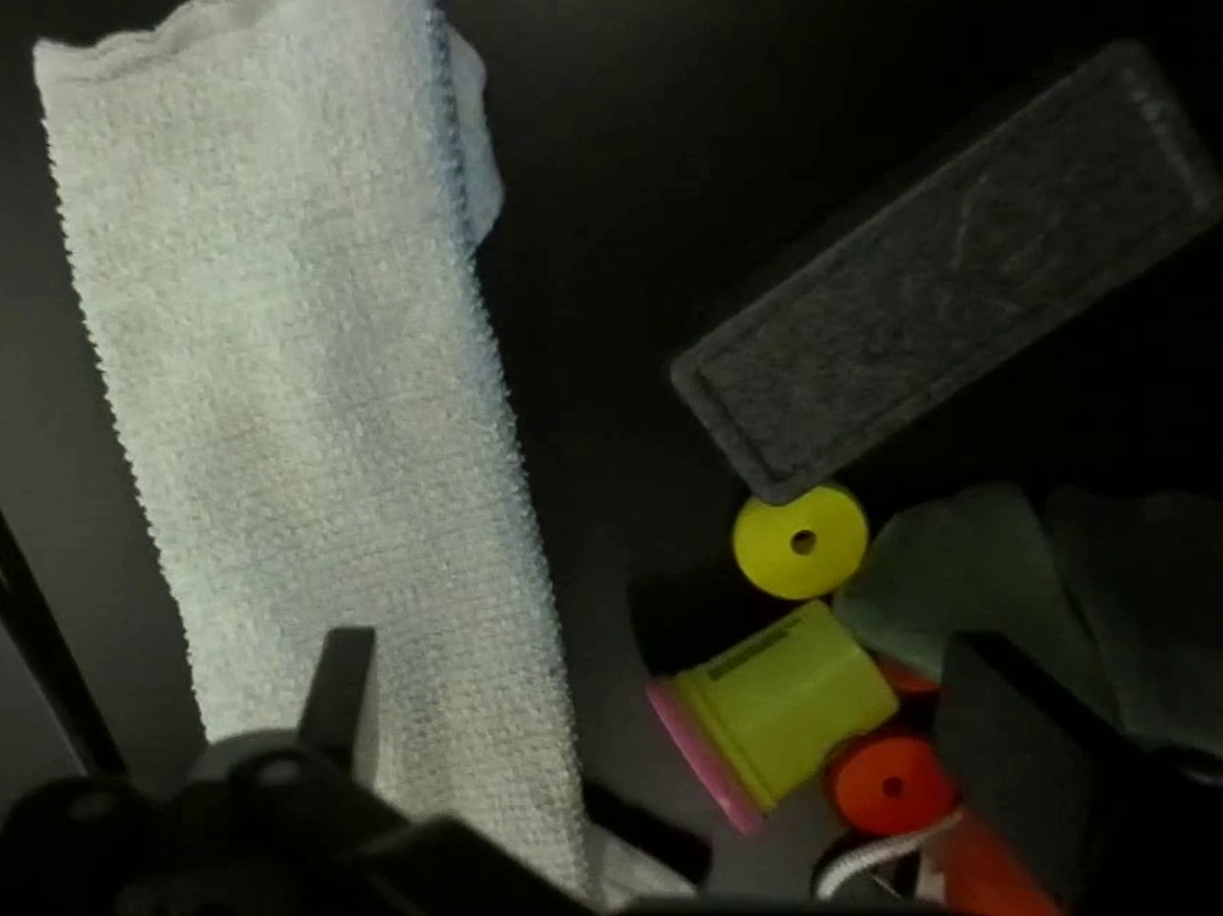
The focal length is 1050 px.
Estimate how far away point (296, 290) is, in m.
0.267
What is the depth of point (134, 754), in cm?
35.1
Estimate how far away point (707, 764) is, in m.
0.296
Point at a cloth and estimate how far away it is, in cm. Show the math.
Position in the image: (314, 370)
Edges: (147, 518), (514, 425)
Size in the image = √((514 − 147)² + (518 − 425)²) = 379 px
True size ≈ 10.7 cm
Distance = focal length × true size ÷ size in the image = 1050 × 10.7 ÷ 379 = 29.6 cm
